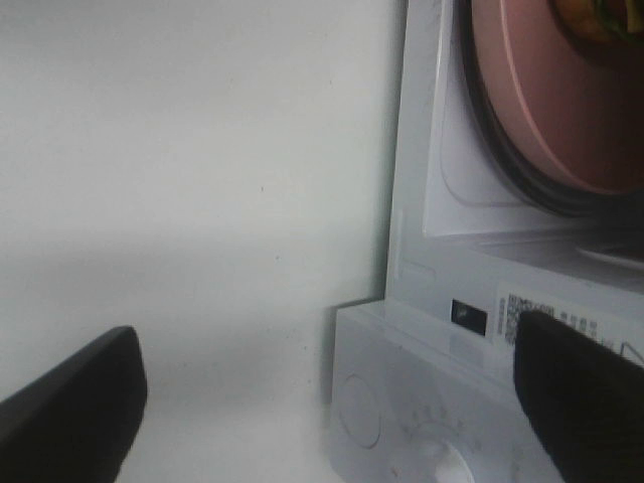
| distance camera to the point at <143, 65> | 9.0 inches |
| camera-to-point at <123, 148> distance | 9.0 inches |
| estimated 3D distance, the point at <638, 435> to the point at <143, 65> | 8.8 inches |
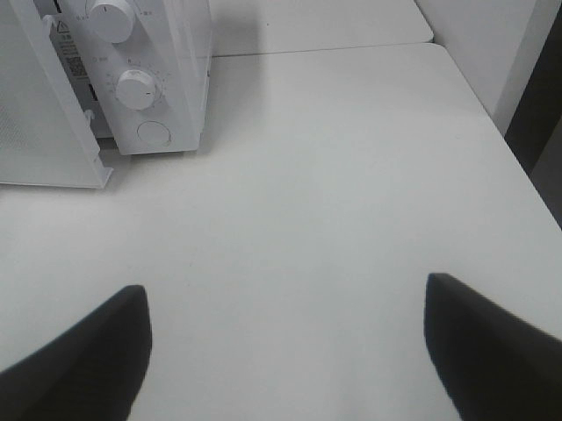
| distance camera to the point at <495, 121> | 22.3 inches |
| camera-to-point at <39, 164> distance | 18.7 inches |
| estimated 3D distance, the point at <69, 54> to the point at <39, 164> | 5.0 inches |
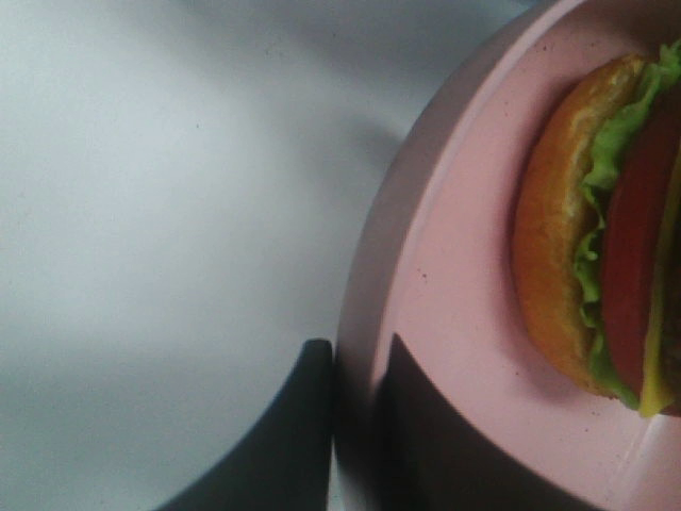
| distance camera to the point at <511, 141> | 5.6 inches |
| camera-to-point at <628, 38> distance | 5.8 inches |
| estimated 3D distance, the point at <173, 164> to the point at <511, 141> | 5.0 inches |
